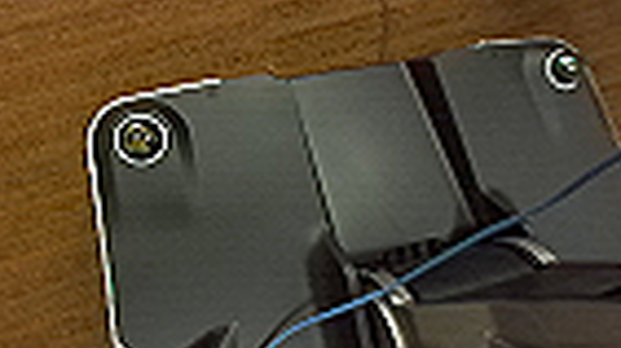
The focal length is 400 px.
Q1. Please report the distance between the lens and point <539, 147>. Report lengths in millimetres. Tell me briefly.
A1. In camera coordinates, point <539, 147> has a depth of 535mm.

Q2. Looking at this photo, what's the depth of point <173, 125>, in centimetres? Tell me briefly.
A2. The distance from the camera to point <173, 125> is 43.9cm.

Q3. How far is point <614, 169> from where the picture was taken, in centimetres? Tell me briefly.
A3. The range from the camera to point <614, 169> is 54.8cm.

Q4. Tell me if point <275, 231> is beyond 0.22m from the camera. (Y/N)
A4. Y

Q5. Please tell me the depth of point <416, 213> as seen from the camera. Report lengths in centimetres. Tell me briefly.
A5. In camera coordinates, point <416, 213> has a depth of 49.6cm.

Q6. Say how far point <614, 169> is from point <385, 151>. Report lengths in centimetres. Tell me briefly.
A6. As the crow flies, point <614, 169> to point <385, 151> is 30.9cm.

